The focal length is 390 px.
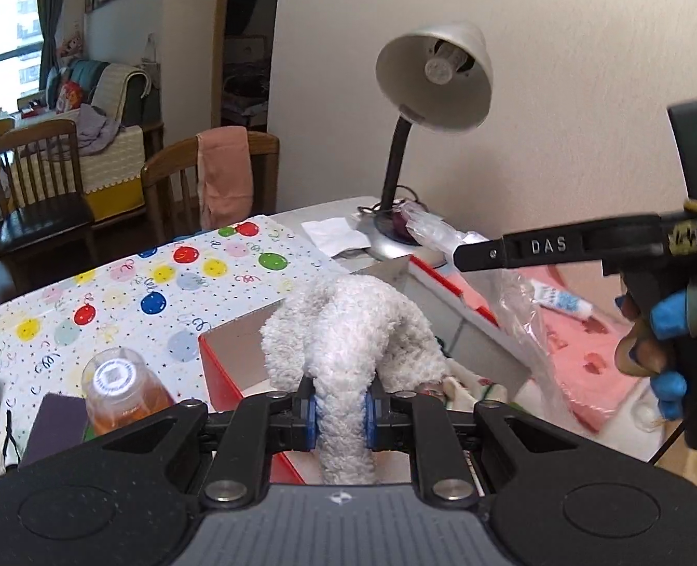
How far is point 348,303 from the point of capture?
128 mm

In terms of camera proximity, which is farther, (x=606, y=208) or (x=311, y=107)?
(x=311, y=107)

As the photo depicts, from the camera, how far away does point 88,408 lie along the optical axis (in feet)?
0.605

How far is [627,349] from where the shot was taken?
6.68 inches

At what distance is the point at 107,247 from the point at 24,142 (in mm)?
680

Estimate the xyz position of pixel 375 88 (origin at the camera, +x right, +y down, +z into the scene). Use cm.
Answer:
(6.1, -43.1, 78.4)

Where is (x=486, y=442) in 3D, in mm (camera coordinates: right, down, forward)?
(32, 36, 79)

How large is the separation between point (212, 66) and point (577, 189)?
186.0cm

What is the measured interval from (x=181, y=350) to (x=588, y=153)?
0.670 meters

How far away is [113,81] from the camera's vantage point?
155.8 cm

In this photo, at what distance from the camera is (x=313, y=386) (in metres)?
0.115

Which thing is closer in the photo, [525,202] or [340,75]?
[525,202]

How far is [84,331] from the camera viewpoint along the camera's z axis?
0.418 m

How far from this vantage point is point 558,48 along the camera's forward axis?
48.4 cm

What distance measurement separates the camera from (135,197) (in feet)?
5.476

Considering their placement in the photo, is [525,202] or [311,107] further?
[311,107]

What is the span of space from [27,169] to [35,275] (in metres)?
0.487

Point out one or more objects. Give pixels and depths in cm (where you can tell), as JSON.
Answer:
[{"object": "white fluffy plush toy", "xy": [349, 332], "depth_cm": 12.0}, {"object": "balloon-print cloth", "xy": [110, 301], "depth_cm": 47.1}, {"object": "capped bottle", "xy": [118, 394], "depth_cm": 18.0}, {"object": "bag", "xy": [435, 231]}, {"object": "open red-and-white box", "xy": [235, 353], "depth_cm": 35.8}]
